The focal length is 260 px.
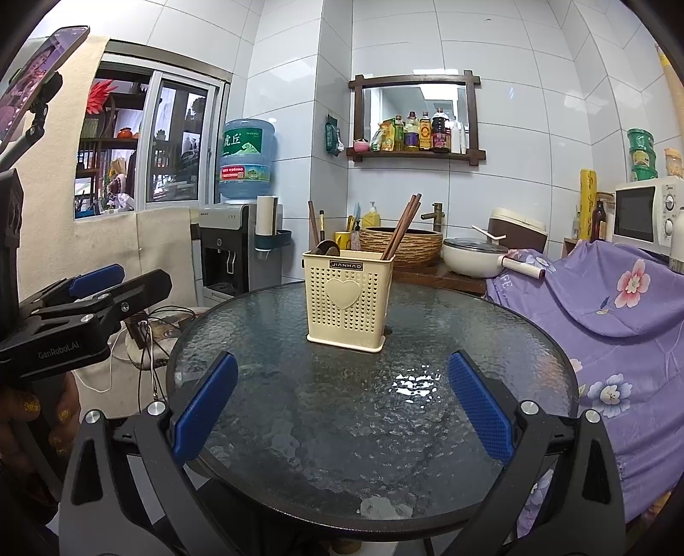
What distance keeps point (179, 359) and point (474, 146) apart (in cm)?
148.4

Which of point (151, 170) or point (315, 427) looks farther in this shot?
point (151, 170)

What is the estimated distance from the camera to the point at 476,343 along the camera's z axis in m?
0.451

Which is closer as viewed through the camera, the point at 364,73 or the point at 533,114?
the point at 533,114

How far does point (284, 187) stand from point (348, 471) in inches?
49.19

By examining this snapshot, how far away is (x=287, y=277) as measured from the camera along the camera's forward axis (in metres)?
1.343

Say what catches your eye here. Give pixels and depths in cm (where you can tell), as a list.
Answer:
- cream utensil holder (346,300): 41.8 cm
- wall mirror (413,96)
- textured glass bench (413,381)

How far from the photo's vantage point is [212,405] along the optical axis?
0.275ft

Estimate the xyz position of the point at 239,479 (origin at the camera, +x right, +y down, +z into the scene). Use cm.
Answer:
(-9.3, 18.6, 17.4)

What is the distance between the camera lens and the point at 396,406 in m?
0.294

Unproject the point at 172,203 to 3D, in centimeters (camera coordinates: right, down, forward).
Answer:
(-82.3, -35.7, 106.1)

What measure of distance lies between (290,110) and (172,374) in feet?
4.222

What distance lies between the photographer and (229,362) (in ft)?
0.336

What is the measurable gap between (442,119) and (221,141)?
3.868 ft

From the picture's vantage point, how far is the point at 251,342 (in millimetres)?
440

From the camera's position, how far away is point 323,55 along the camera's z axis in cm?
103.9

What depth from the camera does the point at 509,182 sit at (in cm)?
112.2

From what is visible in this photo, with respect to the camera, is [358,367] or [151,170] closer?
[358,367]
